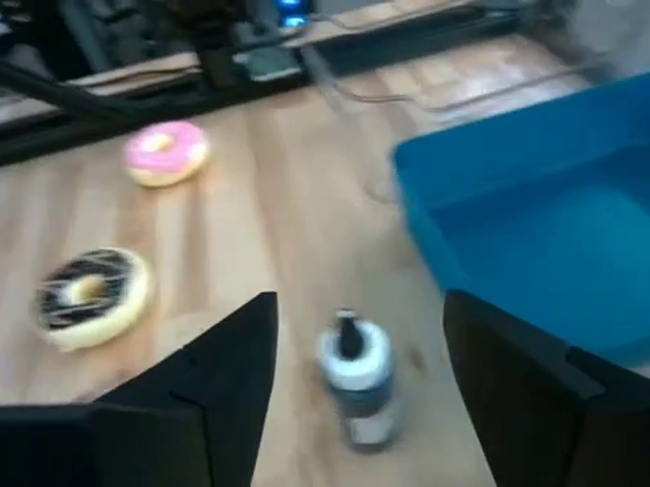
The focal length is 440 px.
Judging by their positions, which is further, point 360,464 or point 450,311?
point 360,464

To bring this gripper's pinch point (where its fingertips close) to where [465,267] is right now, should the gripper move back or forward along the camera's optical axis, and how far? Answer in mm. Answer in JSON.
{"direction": "forward", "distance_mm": 209}

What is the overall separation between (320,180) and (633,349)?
0.888ft

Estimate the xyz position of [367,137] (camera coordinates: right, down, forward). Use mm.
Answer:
(43, -106, 438)

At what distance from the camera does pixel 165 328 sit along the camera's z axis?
12.73 inches

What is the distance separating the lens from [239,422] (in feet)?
0.240

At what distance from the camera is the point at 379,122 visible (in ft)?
1.486

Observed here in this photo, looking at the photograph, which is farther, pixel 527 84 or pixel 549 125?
pixel 527 84

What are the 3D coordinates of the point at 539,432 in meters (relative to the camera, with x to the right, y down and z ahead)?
(0.034, 0.030, 0.068)

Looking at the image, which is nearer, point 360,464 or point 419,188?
point 360,464

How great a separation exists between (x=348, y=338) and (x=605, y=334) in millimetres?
186

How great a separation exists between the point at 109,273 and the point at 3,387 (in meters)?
0.104

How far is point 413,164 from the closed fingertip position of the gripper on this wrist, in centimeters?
23.8

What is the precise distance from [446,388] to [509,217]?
0.502 ft

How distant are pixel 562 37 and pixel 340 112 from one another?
272 millimetres

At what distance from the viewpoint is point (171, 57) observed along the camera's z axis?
0.628 m

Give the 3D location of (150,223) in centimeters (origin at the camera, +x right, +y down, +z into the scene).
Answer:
(-15.9, -1.8, 40.3)

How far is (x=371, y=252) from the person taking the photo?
1.119 feet

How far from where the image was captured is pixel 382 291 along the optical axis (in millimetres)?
316

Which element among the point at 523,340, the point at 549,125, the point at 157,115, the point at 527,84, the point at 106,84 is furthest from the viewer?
the point at 106,84

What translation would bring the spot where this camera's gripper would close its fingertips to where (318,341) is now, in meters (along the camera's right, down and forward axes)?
(-0.016, 0.048, 0.188)

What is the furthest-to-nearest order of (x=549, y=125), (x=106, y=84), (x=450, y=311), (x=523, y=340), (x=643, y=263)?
(x=106, y=84) > (x=549, y=125) > (x=643, y=263) > (x=450, y=311) > (x=523, y=340)

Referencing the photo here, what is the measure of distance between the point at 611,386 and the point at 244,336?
0.058 meters

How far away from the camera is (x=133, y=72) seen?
613 millimetres

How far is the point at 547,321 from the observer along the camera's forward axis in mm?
280

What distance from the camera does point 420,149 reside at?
0.321 metres

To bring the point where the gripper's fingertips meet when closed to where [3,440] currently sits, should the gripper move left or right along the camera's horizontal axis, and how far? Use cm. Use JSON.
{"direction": "left", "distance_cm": 3.6}
